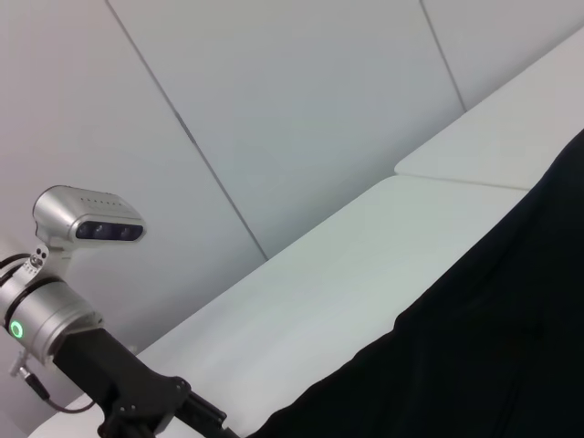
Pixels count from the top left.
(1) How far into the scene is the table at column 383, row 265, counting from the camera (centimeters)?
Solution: 58.0 centimeters
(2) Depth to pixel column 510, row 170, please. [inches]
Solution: 24.4 inches
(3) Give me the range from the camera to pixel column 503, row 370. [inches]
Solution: 14.7 inches
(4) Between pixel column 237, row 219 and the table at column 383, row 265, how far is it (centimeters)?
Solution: 28.0 centimeters
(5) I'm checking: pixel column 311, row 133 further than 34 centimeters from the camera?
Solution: yes
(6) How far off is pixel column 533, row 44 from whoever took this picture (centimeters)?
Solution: 88.9 centimeters
